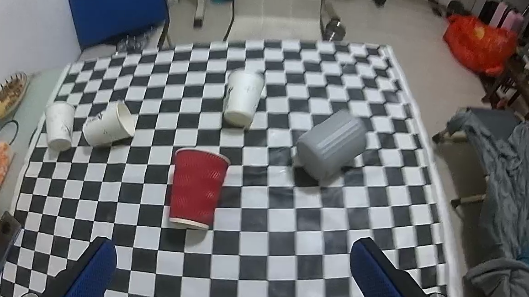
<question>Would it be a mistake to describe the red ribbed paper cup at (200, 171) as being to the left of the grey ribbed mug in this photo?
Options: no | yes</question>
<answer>no</answer>
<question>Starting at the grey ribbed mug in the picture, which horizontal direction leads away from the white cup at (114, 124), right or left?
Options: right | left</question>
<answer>right</answer>
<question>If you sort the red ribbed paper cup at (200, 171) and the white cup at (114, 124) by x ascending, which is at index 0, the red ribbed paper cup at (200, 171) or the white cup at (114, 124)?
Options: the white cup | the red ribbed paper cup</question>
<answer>the white cup</answer>
